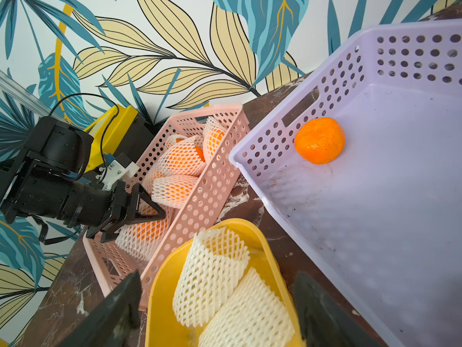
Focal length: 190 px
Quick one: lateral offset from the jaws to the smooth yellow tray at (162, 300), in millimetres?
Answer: Left by 70mm.
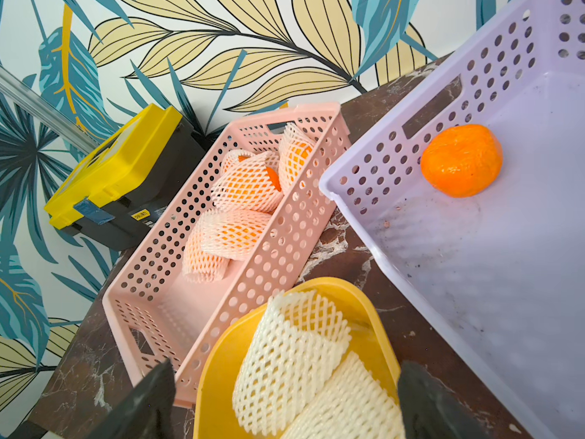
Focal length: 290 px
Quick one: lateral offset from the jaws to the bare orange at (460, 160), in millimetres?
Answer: Right by 148mm.
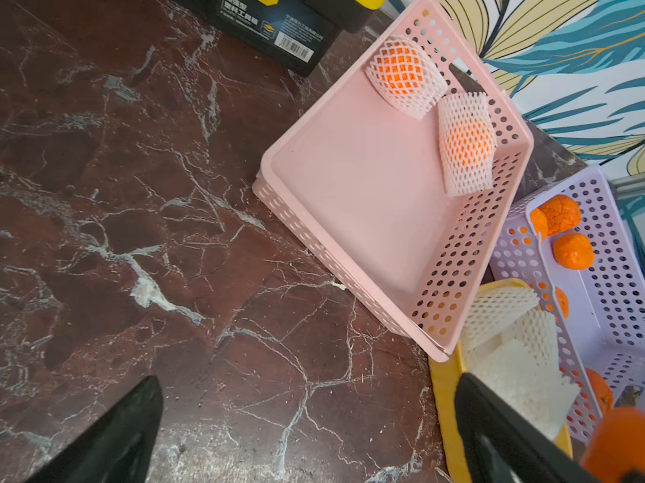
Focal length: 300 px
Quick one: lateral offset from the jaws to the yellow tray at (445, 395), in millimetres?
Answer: Right by 162mm.
